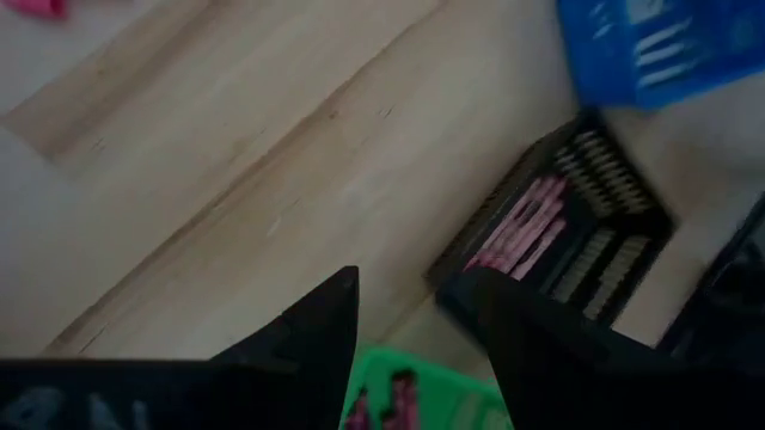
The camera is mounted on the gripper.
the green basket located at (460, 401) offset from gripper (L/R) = Right: 4.2 cm.
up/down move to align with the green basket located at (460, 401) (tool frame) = Down: 15.4 cm.
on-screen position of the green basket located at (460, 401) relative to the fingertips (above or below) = Below.
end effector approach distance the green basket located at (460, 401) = 11.0 cm.
